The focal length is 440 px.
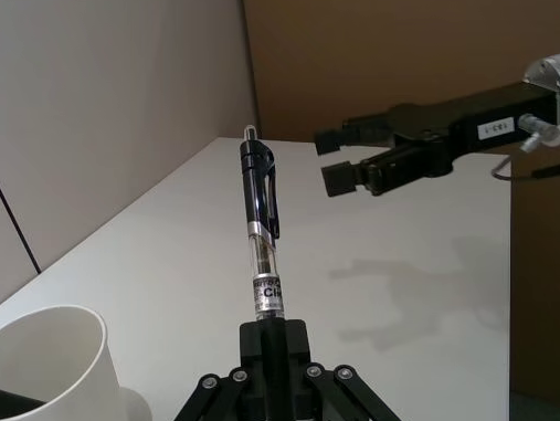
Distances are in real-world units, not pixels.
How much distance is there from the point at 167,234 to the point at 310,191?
0.699ft

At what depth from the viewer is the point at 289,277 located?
1.565 feet

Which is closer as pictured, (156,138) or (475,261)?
(475,261)

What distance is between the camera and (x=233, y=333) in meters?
0.412

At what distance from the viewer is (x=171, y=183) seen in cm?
70.1

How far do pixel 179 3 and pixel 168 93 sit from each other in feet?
0.492

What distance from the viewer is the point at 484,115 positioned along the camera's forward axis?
0.272 metres

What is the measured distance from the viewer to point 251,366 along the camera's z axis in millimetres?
156

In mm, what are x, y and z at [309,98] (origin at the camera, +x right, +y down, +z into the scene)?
(61, -229, 889)

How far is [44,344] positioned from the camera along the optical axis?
29.6cm

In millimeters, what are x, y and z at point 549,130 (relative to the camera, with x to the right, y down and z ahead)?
(161, -48, 265)

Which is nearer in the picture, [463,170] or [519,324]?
[463,170]

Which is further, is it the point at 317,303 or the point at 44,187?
the point at 44,187

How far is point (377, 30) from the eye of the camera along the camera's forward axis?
75.8 centimetres

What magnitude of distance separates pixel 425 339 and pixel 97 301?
0.336 metres

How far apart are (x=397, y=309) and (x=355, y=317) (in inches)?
1.60

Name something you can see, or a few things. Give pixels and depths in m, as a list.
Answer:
- pen holder (50, 378): 0.305 m

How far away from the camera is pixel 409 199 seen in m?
0.589
